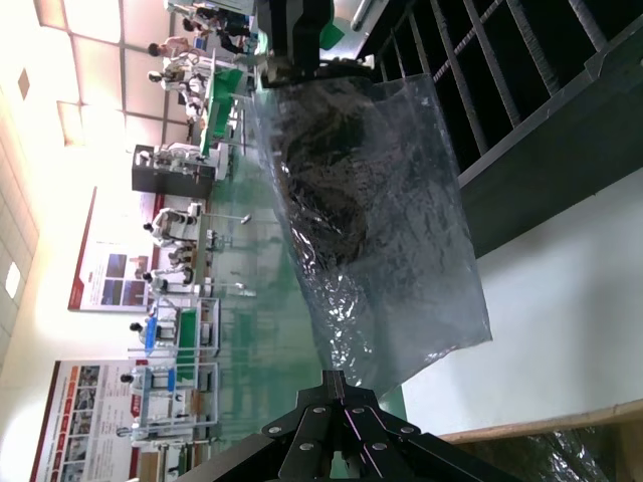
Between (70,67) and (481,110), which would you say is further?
(70,67)

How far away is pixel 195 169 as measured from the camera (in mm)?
6561

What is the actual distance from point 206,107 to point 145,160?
183.3cm

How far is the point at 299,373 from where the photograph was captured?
317.1 centimetres

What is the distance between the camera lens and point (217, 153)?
630.4 centimetres

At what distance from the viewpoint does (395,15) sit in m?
0.53

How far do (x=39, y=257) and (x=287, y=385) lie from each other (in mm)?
5553

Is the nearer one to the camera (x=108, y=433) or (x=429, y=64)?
(x=429, y=64)

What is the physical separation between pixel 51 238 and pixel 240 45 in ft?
14.94

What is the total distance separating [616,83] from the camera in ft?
0.84

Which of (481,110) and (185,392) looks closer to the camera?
(481,110)

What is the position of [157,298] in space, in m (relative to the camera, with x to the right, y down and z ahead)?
(-2.631, 0.971, 6.402)

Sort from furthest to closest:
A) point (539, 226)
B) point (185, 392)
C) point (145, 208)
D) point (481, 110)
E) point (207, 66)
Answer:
point (145, 208), point (185, 392), point (207, 66), point (539, 226), point (481, 110)

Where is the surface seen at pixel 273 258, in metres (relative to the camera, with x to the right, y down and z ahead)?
(-0.472, 0.204, 4.148)

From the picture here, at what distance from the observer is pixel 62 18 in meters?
5.96

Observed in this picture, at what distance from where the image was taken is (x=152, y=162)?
658.4 centimetres

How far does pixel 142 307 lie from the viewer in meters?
6.67

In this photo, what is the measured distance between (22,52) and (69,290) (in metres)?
3.75

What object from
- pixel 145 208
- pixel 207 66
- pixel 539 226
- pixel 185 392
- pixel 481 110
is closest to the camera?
pixel 481 110

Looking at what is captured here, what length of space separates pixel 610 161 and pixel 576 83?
0.384 feet

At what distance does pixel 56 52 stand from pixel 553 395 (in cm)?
806.4

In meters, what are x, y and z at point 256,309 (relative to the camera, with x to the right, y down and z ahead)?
(-0.713, 0.811, 4.534)

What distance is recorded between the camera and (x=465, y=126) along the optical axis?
427mm
